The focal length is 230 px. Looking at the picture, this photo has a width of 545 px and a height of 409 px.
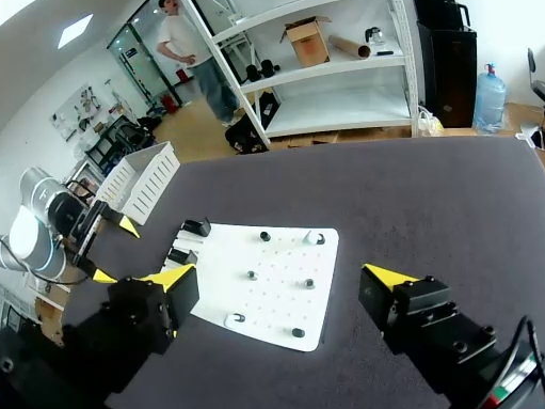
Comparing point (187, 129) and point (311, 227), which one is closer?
point (311, 227)

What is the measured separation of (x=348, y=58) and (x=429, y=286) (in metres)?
1.36

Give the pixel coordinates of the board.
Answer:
(261, 283)

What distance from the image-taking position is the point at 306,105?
5.582ft

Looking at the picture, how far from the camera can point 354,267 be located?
9.92 inches

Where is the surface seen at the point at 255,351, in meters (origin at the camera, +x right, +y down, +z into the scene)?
(-0.023, 0.181, 0.234)

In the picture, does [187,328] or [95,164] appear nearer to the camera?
[187,328]

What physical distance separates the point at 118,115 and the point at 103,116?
329 mm

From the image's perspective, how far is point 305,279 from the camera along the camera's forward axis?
0.27m

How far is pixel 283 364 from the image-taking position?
21.2 centimetres

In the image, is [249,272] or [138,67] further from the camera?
[138,67]

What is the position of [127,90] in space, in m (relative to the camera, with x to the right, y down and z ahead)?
(-2.845, -2.125, 3.276)

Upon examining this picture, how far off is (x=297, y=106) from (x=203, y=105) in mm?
2217

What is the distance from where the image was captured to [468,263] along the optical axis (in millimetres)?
182

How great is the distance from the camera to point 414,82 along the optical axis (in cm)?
93.6

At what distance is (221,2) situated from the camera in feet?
4.00

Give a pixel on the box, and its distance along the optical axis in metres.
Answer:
(144, 177), 0.501 metres

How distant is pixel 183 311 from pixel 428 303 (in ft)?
0.32

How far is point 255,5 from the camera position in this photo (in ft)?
3.80
